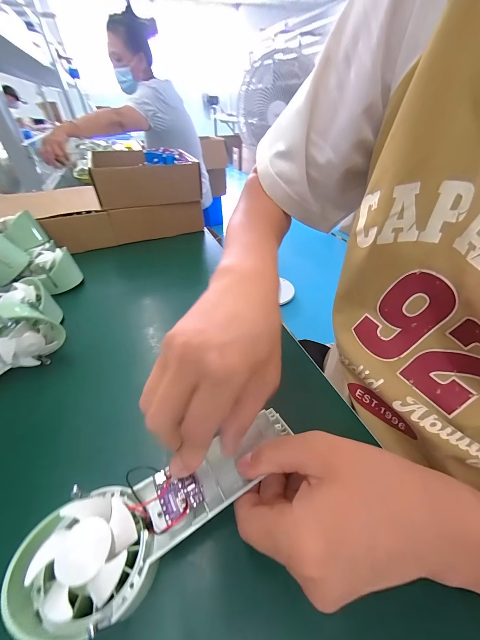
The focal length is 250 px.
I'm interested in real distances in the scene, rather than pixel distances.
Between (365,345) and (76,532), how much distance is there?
250 millimetres

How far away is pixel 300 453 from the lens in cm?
15.5

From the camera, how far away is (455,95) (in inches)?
5.89

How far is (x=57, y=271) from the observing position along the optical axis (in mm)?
380

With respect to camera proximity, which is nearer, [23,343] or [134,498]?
[134,498]

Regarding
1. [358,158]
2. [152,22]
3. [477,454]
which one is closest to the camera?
[477,454]

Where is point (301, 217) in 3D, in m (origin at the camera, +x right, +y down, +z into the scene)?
(0.074, -0.123, 0.295)

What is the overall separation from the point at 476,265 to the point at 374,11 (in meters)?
0.180

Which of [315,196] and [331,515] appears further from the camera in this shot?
[315,196]

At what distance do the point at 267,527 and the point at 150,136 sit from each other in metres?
1.805

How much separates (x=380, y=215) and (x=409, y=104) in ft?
0.220

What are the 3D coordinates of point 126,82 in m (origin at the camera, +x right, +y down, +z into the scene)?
(-0.617, -1.297, 1.364)

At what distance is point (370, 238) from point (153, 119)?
162.1 cm

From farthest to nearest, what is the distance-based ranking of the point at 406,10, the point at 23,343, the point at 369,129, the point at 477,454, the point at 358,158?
1. the point at 23,343
2. the point at 358,158
3. the point at 369,129
4. the point at 477,454
5. the point at 406,10

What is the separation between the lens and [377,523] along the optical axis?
12.0 cm

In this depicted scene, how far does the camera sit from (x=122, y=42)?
1408 millimetres

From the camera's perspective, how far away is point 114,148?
3.710 feet

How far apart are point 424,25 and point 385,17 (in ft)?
0.087

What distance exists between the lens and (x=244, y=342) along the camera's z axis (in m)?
0.146

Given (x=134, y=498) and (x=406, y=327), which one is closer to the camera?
(x=134, y=498)

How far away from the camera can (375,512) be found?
12.3cm

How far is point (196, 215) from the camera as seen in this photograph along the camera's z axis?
581 millimetres

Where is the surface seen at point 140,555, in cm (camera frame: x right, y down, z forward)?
(-5.7, 13.5, 14.0)
